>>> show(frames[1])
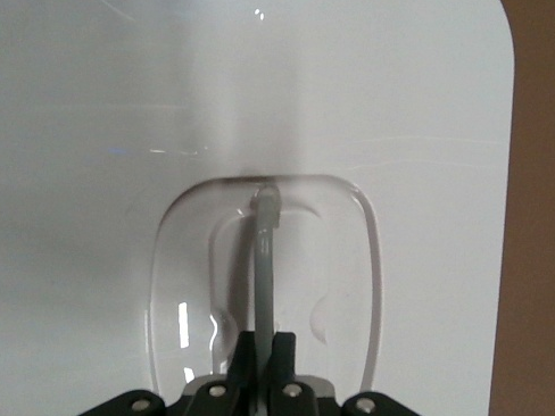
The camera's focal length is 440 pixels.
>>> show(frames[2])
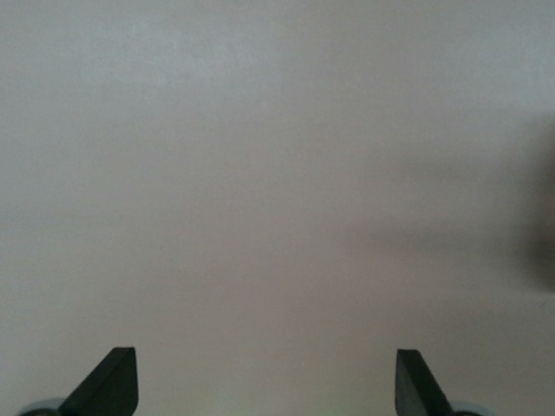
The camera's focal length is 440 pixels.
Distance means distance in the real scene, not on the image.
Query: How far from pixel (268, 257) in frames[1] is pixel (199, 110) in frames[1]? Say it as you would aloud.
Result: Seven centimetres
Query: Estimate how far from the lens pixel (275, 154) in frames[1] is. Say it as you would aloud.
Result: Twenty-one centimetres
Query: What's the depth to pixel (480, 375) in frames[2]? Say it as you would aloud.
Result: Sixty-six centimetres
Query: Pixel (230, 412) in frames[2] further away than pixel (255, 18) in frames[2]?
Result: Yes
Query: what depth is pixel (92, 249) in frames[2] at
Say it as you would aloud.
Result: Sixty-seven centimetres
